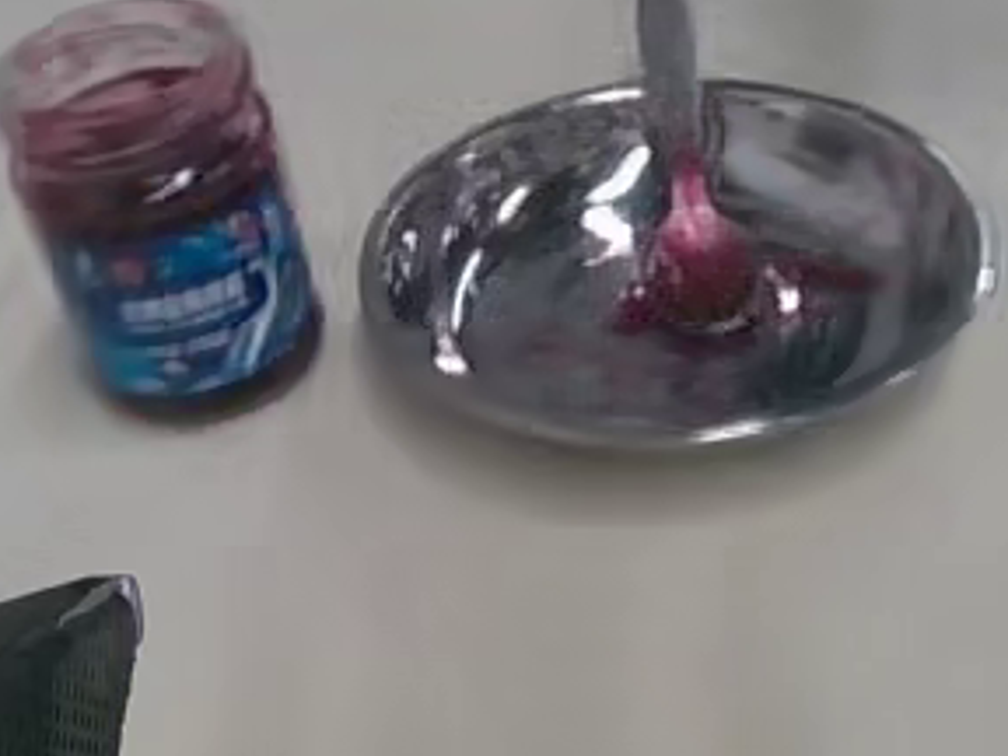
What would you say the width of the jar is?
About 0.052 m.

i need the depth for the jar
Its depth is about 0.277 m.

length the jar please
Maybe 0.088 m.

